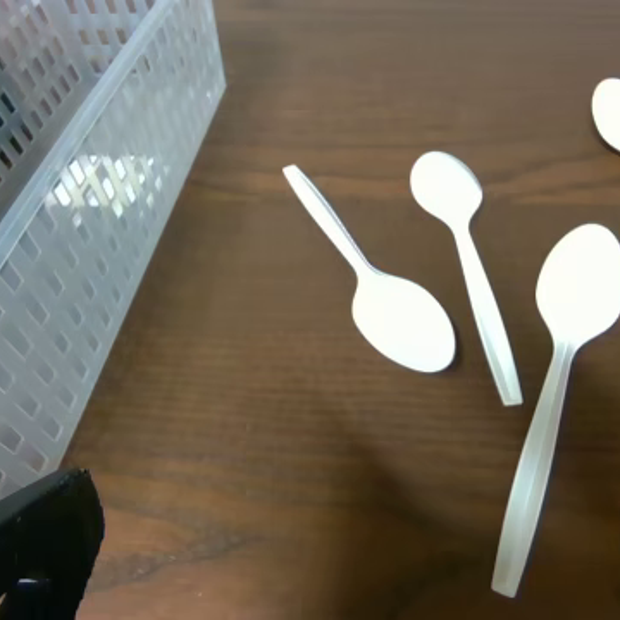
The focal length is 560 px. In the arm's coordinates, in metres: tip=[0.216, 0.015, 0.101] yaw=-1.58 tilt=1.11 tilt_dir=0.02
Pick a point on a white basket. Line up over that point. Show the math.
White basket: at (37, 105)
Spot straight below the gripper: below the image
Error right in the image: about -0.205 m
Error up in the image: about 0.283 m
Image right, in the arm's axes = (cos(yaw), sin(yaw)) = (cos(-1.58), sin(-1.58)) = (-0.009, -1.000)
Image up, in the arm's axes = (-sin(yaw), cos(yaw)) = (1.000, -0.009)
Move = error right * image right + error up * image up = -0.205 * (-0.009, -1.000) + 0.283 * (1.000, -0.009) = (0.285, 0.202) m
Goal = tip + move = (0.216, 0.015) + (0.285, 0.202) = (0.501, 0.217) m
Length of the move = sqrt(0.285^2 + 0.202^2) = 0.349 m
Lined up before the move (within 0.02 m)? 0.349 >= 0.02, so no
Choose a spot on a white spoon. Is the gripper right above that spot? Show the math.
White spoon: at (446, 188)
Spot straight below the gripper: below the image
Error right in the image: about 0.044 m
Error up in the image: about 0.211 m
Image right, in the arm's axes = (cos(yaw), sin(yaw)) = (cos(-1.58), sin(-1.58)) = (-0.009, -1.000)
Image up, in the arm's axes = (-sin(yaw), cos(yaw)) = (1.000, -0.009)
Move = error right * image right + error up * image up = 0.044 * (-0.009, -1.000) + 0.211 * (1.000, -0.009) = (0.211, -0.046) m
Goal = tip + move = (0.216, 0.015) + (0.211, -0.046) = (0.427, -0.031) m
Length of the move = sqrt(0.211^2 + (-0.046)^2) = 0.216 m
Lined up (within 0.02 m)? 0.216 >= 0.02, so no
